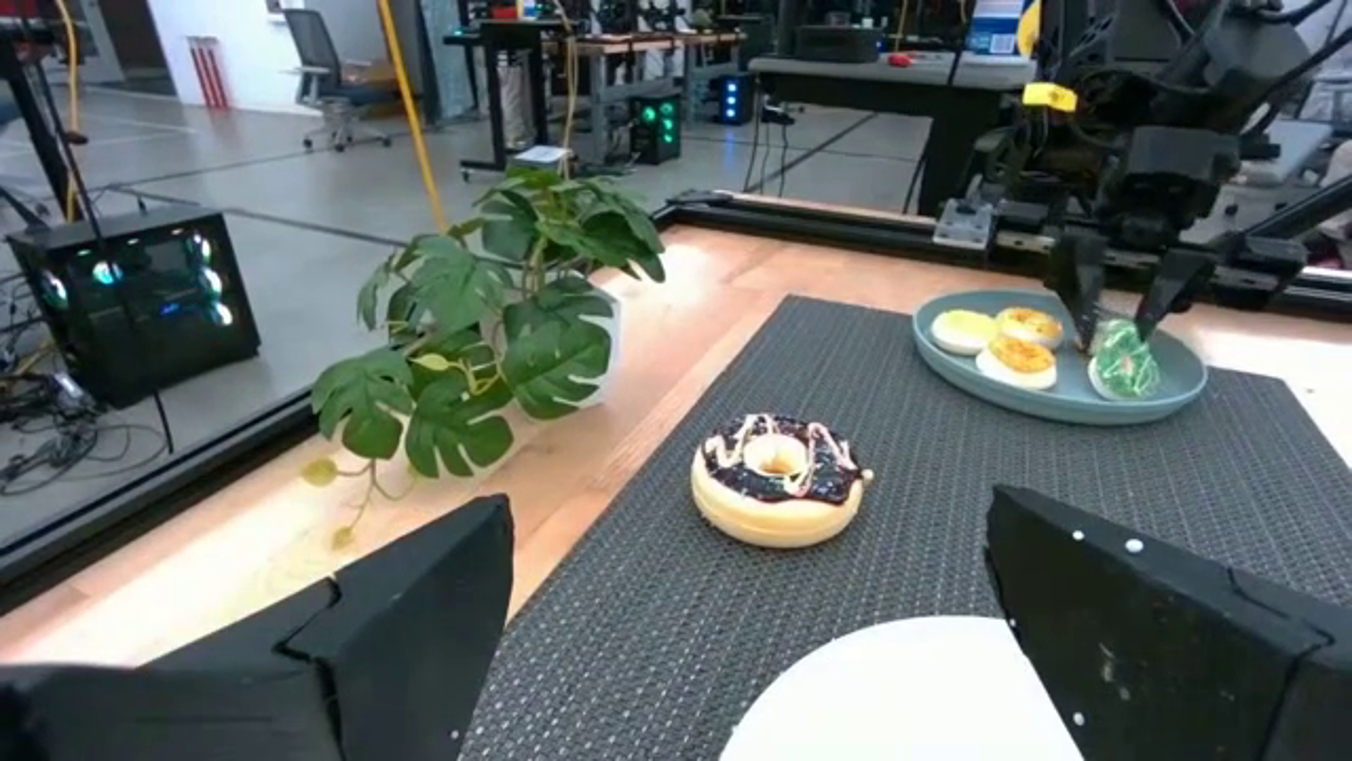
I'm curious how wide the donut at pixel (782, 478) is. No need to be exact.
=> 8 centimeters.
Now find how far the potted green plant at pixel (495, 318) is from the donut at pixel (782, 478). No need to be exact.
=> 16 centimeters.
